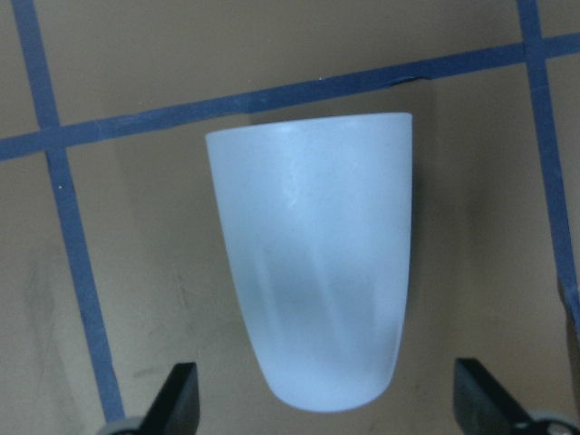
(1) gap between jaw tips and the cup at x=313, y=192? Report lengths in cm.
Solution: 7.2
